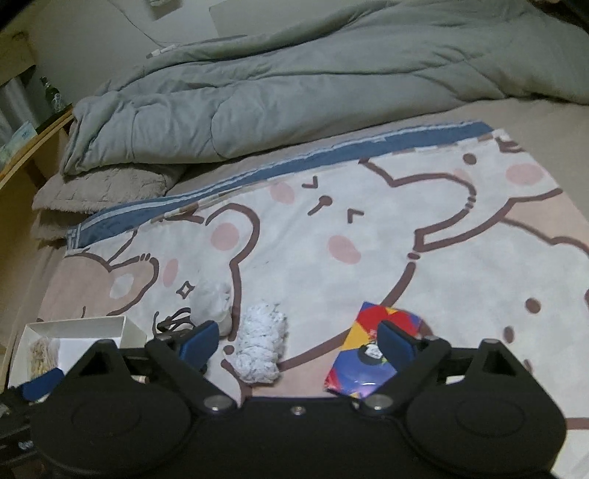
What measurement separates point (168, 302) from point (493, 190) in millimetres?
487

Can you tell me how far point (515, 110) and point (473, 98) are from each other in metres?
0.115

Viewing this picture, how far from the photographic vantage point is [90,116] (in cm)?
43.2

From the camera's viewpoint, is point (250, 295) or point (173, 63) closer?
point (250, 295)

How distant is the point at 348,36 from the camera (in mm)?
546

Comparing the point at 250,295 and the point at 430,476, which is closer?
the point at 430,476

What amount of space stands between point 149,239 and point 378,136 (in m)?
0.455

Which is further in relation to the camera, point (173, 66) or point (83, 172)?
point (173, 66)

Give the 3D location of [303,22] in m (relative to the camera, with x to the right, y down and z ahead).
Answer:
(0.009, -0.713, 0.611)

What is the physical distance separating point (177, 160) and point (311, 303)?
0.468m

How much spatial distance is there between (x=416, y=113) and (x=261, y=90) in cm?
34.0

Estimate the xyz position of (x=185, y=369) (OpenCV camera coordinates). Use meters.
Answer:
(-0.032, 0.032, 0.068)

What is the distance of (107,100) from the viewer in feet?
1.532

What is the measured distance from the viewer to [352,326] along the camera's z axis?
0.808 feet

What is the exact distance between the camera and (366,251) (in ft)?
1.027

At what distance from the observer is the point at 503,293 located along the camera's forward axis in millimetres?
225

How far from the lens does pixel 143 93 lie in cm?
55.4

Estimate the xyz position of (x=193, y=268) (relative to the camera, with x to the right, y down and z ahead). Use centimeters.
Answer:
(-15.4, 1.8, 37.2)

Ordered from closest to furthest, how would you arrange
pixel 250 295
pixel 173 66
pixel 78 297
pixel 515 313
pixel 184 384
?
pixel 184 384 < pixel 515 313 < pixel 250 295 < pixel 78 297 < pixel 173 66

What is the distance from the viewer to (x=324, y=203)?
361 millimetres

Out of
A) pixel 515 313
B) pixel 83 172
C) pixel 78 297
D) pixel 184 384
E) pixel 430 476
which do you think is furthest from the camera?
pixel 83 172

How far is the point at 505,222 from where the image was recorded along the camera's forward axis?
0.900ft

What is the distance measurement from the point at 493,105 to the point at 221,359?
0.754m
